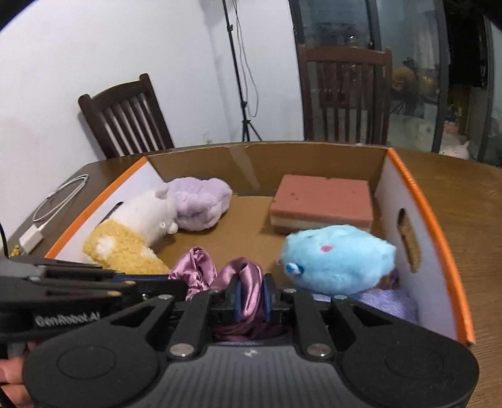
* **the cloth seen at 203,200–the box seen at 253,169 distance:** 80 mm
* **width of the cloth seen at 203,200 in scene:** 62 mm
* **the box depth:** 281 mm
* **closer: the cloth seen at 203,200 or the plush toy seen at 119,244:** The plush toy
